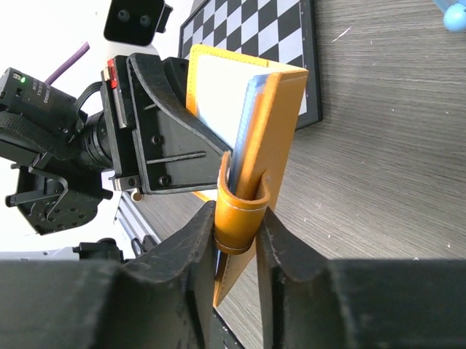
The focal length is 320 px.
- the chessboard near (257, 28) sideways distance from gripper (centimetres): right by 2
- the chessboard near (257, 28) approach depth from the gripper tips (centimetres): 34
